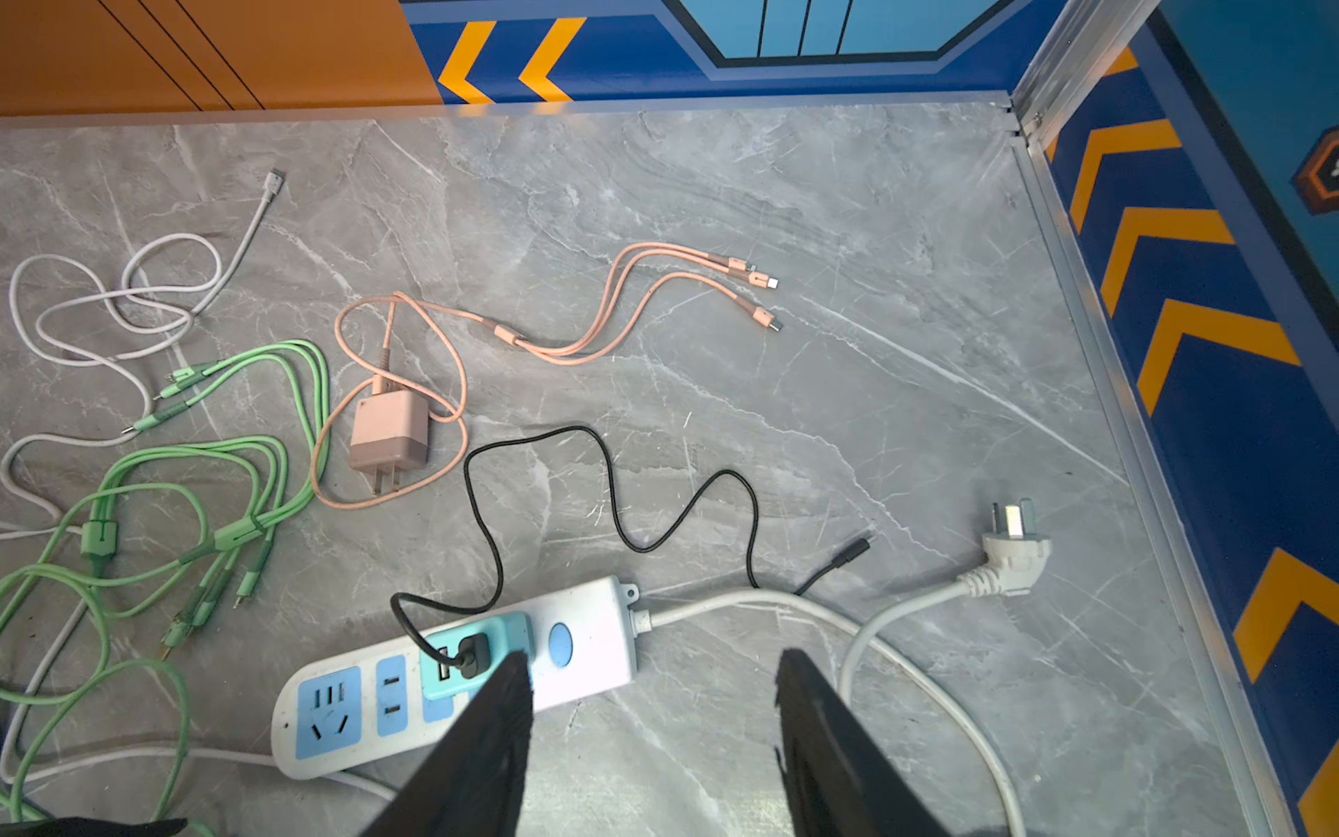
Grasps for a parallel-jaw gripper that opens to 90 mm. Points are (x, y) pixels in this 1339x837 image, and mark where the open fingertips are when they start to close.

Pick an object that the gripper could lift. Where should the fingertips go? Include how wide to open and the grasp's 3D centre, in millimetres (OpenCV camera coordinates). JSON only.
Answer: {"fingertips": [[909, 567], [955, 624]], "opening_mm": 35, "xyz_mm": [161, 102, 273]}

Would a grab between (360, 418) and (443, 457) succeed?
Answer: Yes

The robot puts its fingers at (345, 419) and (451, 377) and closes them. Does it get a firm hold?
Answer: Yes

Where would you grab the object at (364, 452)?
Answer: [[346, 444], [444, 383]]

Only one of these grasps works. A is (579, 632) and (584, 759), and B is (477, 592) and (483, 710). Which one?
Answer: B

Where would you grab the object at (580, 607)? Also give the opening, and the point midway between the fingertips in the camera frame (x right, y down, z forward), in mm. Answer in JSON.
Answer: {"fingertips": [[441, 713], [529, 571]], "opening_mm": 66, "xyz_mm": [-79, 102, 222]}

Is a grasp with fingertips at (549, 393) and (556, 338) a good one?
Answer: Yes

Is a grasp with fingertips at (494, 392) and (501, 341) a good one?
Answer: No

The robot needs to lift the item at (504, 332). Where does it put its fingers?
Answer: [[557, 389], [559, 344]]

